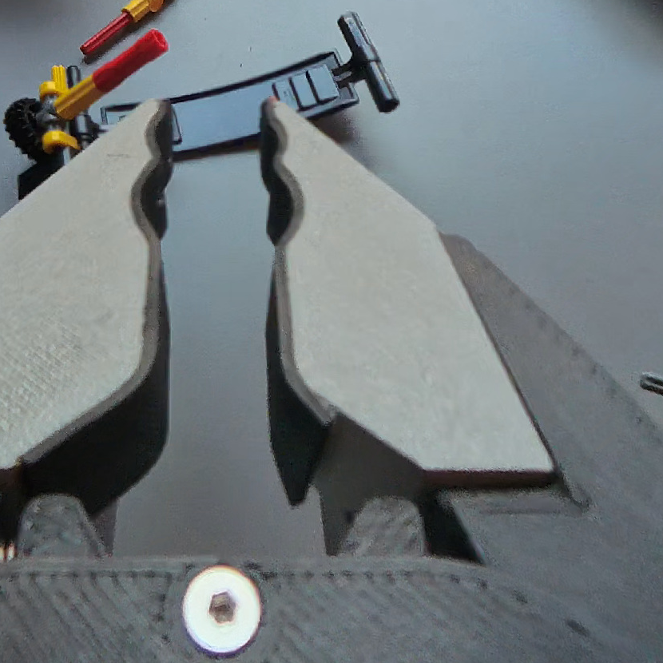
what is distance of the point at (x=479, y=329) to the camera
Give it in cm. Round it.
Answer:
~9 cm
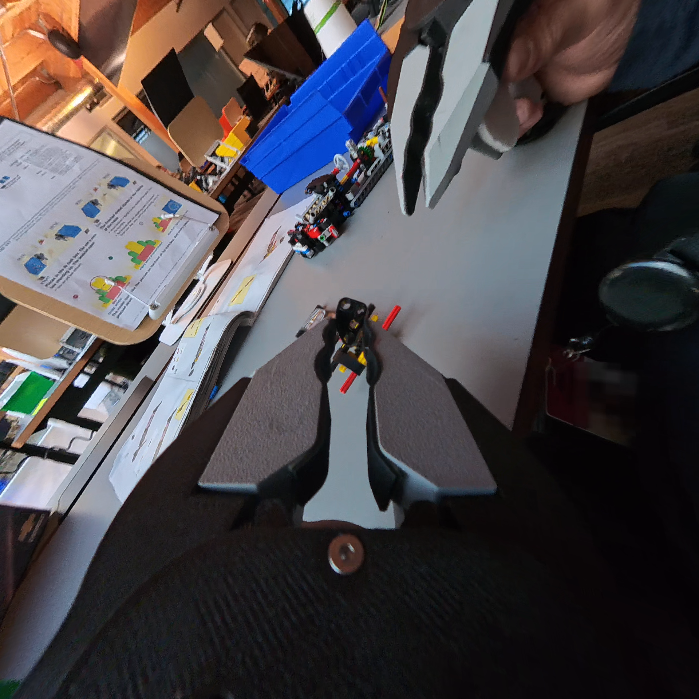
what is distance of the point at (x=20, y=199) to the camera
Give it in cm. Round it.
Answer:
~50 cm
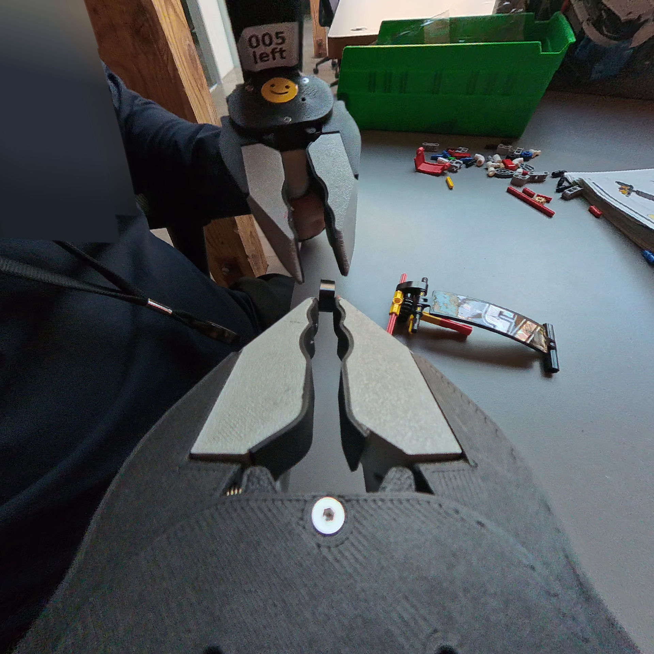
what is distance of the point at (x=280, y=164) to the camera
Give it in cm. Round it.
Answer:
~18 cm
